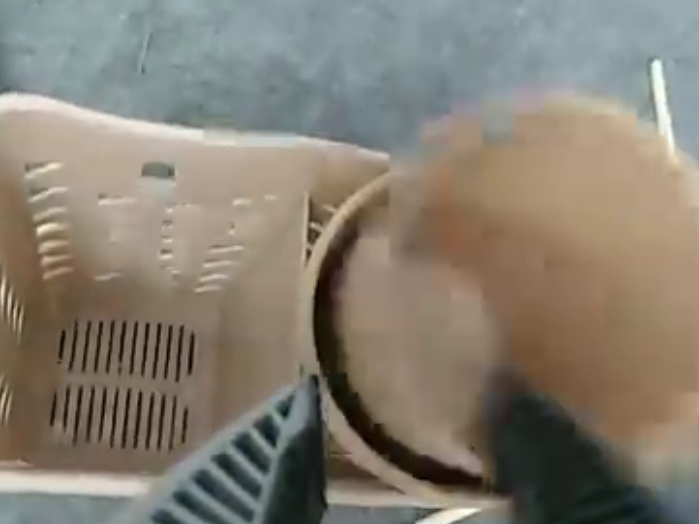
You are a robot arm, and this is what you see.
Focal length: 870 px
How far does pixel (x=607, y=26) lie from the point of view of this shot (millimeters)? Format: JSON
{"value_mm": 443}
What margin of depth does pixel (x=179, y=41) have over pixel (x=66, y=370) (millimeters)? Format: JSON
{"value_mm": 62}
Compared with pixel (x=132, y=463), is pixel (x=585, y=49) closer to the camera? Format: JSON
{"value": false}
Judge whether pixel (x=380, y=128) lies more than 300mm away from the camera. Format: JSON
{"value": true}
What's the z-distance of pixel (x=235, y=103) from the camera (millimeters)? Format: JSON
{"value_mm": 381}
